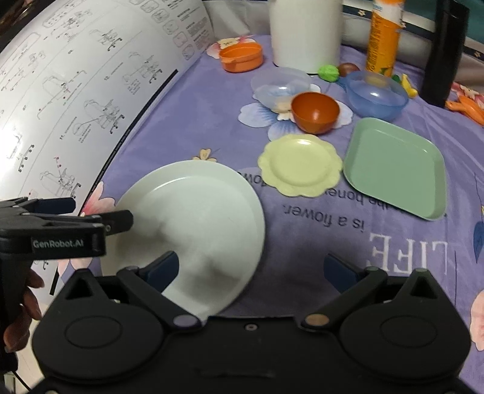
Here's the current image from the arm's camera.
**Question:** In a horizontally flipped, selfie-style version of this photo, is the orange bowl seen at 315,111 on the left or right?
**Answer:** Left

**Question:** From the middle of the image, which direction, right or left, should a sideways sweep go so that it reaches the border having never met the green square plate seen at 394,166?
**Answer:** Left

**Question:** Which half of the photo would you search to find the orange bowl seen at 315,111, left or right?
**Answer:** Right

